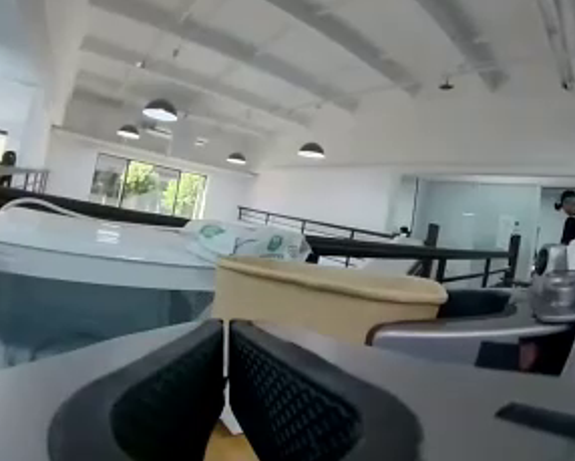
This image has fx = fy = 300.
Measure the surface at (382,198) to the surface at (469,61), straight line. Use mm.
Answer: 2991mm.
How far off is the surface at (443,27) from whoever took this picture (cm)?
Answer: 300.1cm.
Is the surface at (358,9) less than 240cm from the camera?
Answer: Nope.
